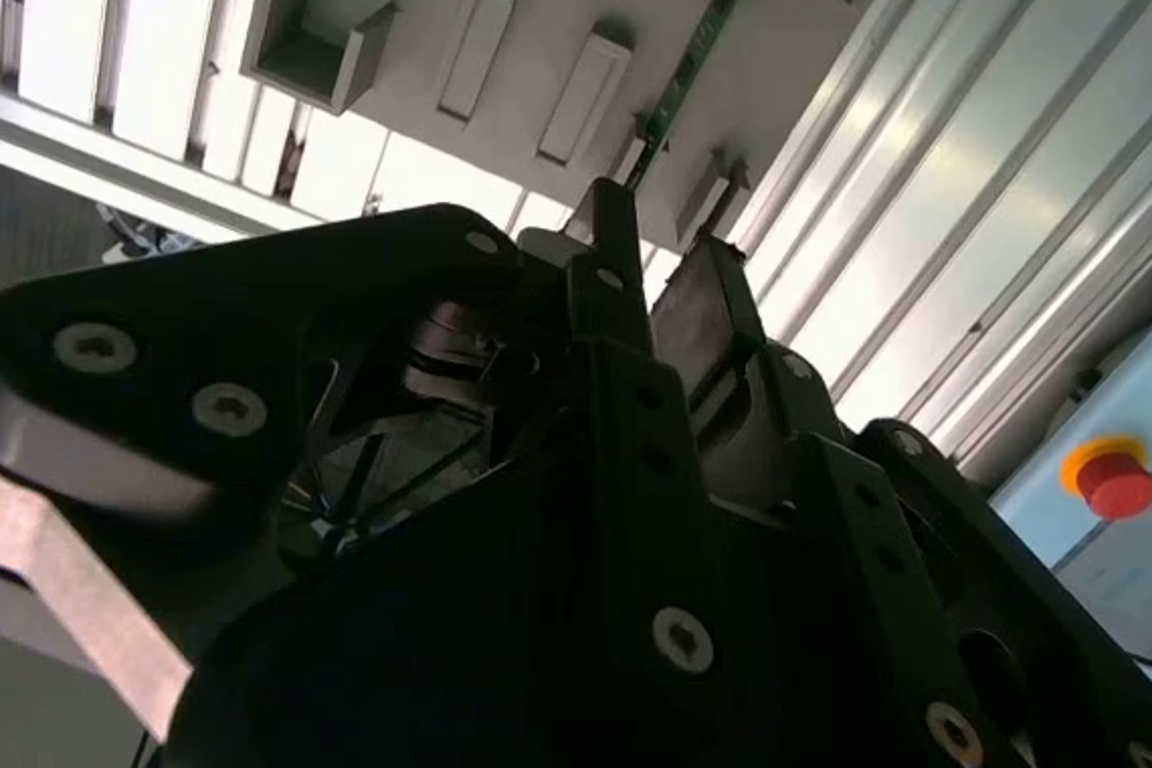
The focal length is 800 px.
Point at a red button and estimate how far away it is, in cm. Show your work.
Position in the image: (1118, 490)
Edges: (1091, 461), (1142, 513)
Apparent size = sqrt((1142 - 1091)^2 + (513 - 461)^2) = 73 px
Actual size: about 3.1 cm
Distance = focal length * actual size / apparent size = 800 * 3.1 / 73 = 34.0 cm
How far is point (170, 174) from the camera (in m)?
0.355
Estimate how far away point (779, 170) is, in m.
0.341
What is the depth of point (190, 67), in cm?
33.0
